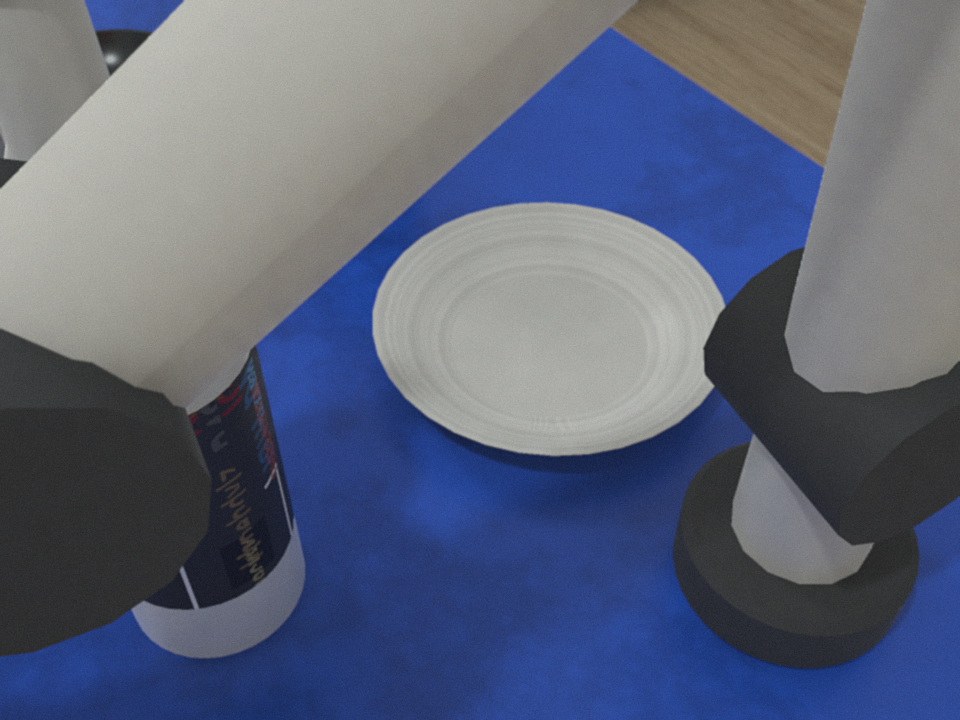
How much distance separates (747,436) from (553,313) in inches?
4.91

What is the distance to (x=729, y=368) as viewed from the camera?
1.267 ft

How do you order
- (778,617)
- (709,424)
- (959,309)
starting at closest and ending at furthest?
(959,309) → (778,617) → (709,424)

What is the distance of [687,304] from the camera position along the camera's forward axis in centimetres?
56.6

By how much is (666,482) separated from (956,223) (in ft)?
0.80

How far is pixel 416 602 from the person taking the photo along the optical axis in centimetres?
46.1

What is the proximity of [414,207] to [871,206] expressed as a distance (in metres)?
0.39

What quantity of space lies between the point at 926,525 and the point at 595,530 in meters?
0.15

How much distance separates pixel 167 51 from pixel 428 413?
325mm

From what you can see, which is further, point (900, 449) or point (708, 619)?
point (708, 619)

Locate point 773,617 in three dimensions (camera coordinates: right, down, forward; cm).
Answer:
(11.7, 10.2, 41.9)

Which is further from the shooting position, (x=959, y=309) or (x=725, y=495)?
(x=725, y=495)

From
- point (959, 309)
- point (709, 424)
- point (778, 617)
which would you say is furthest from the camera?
point (709, 424)

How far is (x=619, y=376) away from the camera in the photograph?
0.55 meters

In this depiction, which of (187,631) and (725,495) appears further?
(725,495)

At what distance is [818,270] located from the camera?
328mm

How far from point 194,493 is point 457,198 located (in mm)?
455

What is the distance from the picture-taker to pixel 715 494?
0.46 metres

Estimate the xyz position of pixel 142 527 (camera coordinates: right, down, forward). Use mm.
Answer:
(-70, 35, 219)

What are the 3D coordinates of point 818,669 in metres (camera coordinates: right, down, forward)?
(0.141, 0.129, 0.440)

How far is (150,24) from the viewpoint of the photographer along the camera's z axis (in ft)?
2.61

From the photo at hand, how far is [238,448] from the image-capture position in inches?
14.40

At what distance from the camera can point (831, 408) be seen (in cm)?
34.9
